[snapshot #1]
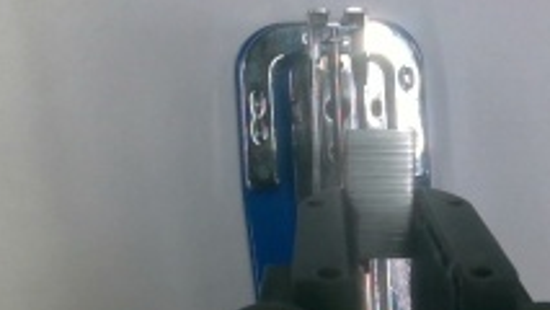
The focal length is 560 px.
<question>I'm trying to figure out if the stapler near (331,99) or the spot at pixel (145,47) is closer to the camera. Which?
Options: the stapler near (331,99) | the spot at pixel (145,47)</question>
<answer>the stapler near (331,99)</answer>
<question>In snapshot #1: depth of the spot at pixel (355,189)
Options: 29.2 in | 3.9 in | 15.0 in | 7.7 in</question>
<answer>3.9 in</answer>
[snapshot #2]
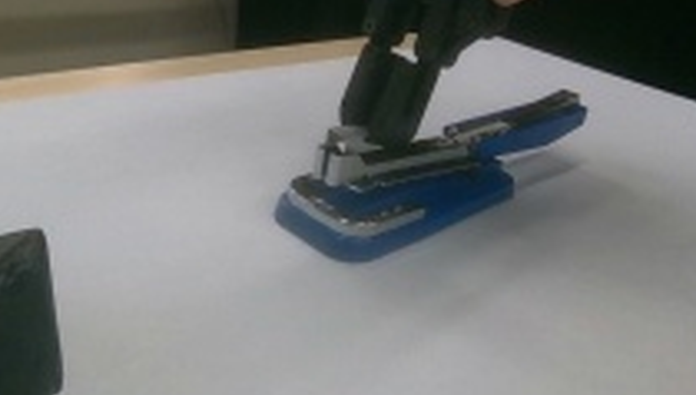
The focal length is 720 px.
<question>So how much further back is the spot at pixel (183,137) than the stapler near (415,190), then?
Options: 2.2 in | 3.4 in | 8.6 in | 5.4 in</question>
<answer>2.2 in</answer>
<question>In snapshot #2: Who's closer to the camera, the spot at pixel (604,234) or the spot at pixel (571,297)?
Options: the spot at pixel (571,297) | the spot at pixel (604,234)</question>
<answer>the spot at pixel (571,297)</answer>
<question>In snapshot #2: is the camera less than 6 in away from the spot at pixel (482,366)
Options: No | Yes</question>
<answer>No</answer>
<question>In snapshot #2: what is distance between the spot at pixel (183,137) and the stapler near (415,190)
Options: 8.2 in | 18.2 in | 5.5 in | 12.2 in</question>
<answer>5.5 in</answer>
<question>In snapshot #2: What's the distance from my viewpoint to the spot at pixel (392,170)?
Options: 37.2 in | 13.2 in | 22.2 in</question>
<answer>13.2 in</answer>
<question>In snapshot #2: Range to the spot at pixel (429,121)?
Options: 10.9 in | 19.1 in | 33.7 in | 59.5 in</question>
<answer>19.1 in</answer>
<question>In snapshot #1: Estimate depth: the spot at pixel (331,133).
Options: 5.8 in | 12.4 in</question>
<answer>5.8 in</answer>
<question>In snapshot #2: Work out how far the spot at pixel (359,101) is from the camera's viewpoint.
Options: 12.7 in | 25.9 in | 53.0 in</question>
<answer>12.7 in</answer>
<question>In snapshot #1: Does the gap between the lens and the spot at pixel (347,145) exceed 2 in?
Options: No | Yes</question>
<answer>Yes</answer>
